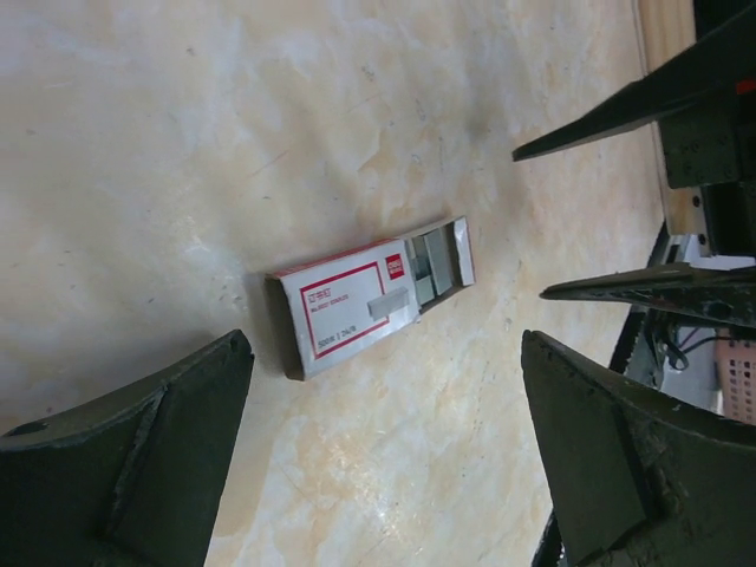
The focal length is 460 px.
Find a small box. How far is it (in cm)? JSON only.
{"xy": [345, 300], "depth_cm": 17.8}
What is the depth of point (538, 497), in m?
0.336
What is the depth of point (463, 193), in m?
0.261
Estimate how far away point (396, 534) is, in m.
0.219
